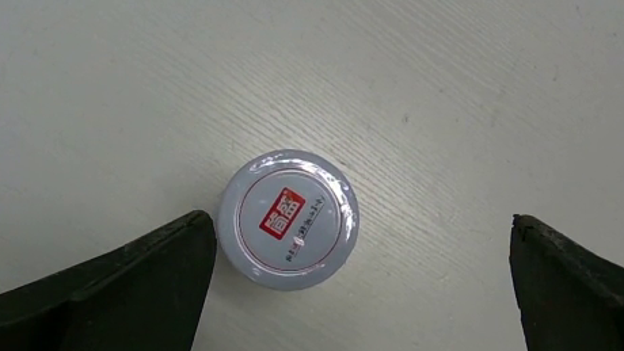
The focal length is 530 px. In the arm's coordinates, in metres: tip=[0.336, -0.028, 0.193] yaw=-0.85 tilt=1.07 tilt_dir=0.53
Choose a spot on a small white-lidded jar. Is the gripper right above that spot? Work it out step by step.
Small white-lidded jar: pixel (288, 218)
Spot straight below the gripper: (303, 232)
Offset right in the image ≈ -0.007 m
Offset up in the image ≈ 0.006 m
Image right, in the arm's axes = (cos(yaw), sin(yaw)) = (cos(-0.85), sin(-0.85)) = (0.660, -0.751)
Image up, in the arm's axes = (-sin(yaw), cos(yaw)) = (0.751, 0.660)
Move = offset right × image right + offset up × image up = -0.007 × (0.660, -0.751) + 0.006 × (0.751, 0.660) = (0.000, 0.009) m
Goal = tip + move = (0.336, -0.028) + (0.000, 0.009) = (0.336, -0.019) m
Length of the move = √(0.000² + 0.009²) = 0.009 m
Lined up (within 0.02 m)? 0.009 < 0.02, so yes
